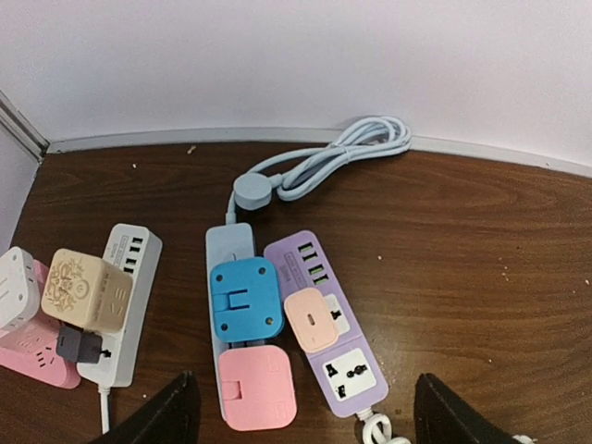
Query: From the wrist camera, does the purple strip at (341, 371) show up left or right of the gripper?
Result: Going by the photo, right.
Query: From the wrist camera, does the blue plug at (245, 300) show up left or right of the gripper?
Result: Going by the photo, left.
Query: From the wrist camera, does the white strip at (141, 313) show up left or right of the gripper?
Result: Going by the photo, left.
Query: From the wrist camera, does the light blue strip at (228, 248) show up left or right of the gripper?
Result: Going by the photo, left.
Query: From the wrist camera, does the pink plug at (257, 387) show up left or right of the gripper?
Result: Going by the photo, left.
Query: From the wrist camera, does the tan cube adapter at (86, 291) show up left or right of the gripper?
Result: Going by the photo, left.
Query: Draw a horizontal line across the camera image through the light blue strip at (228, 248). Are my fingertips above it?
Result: No.
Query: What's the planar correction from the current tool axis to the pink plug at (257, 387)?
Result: The alignment correction needed for the pink plug at (257, 387) in the gripper's frame is 3.6 cm to the left and 10.5 cm down.
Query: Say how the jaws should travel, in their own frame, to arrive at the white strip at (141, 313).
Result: The fingertips will meet the white strip at (141, 313) after a gripper-frame move of 16.1 cm to the left, 9.6 cm down and 14.7 cm forward.
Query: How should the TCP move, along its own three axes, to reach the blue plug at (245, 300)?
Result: In the end effector's own frame, reaching the blue plug at (245, 300) takes a move of 4.8 cm to the left, 5.8 cm down and 12.8 cm forward.
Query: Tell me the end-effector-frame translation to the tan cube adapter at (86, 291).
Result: Move 16.5 cm to the left, 3.3 cm down and 9.1 cm forward.
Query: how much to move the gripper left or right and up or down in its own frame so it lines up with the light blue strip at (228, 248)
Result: The sideways and vertical offset from the gripper's axis to the light blue strip at (228, 248) is 7.0 cm to the left and 3.9 cm down.
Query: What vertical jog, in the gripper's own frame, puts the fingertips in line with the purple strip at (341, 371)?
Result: The up/down offset of the purple strip at (341, 371) from the tool axis, in the gripper's frame, is 10.7 cm down.
